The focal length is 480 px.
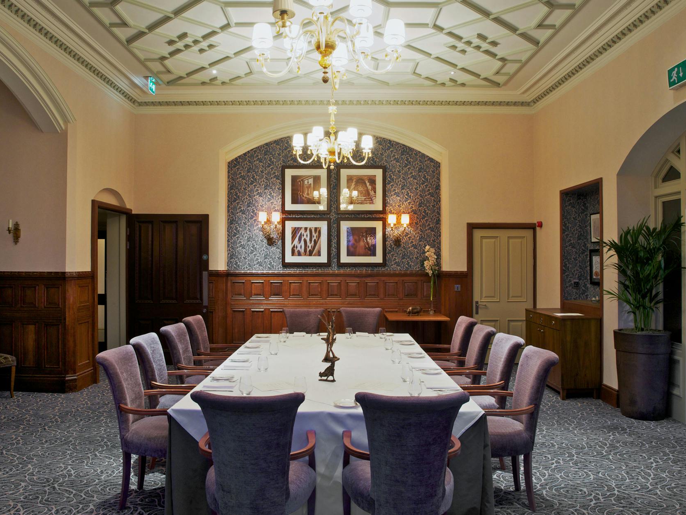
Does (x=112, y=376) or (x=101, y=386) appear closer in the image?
(x=112, y=376)

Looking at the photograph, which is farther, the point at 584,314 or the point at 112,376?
the point at 584,314

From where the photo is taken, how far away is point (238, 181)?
24.7ft

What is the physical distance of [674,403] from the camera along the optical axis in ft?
15.8

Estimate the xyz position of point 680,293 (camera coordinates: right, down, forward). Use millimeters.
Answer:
(3363, 354, 4871)

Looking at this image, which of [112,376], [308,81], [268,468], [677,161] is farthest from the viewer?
[308,81]

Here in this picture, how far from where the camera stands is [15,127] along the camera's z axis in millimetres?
5626

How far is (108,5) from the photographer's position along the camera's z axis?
15.4 ft

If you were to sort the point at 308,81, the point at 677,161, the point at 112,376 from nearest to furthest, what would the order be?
1. the point at 112,376
2. the point at 677,161
3. the point at 308,81

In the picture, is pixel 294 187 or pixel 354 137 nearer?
pixel 354 137

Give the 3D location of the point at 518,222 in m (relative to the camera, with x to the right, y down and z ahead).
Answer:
(2.65, -0.53, 7.32)

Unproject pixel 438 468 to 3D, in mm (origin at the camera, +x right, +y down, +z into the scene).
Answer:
(423, 937, 2148)

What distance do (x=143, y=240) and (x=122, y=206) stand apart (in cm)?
57

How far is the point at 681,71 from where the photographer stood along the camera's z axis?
426 cm

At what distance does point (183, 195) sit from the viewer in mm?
7268

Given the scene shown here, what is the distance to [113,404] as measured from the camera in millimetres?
5226

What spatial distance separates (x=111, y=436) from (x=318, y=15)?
12.7ft

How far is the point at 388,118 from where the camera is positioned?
290 inches

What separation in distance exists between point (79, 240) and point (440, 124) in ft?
17.3

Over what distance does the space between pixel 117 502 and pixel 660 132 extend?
5651 mm

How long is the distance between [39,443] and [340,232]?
15.5 ft

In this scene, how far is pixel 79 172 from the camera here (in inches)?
226

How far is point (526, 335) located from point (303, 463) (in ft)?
15.9
